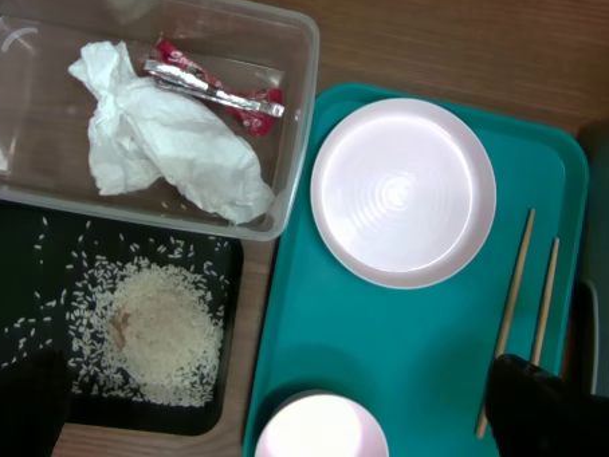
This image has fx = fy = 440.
required lateral move for the plate seen at (403,174) - Right
fingertips to the black tray seen at (12,275) - 403 mm
tool tip to the plate seen at (403,174) along axis - 348 mm
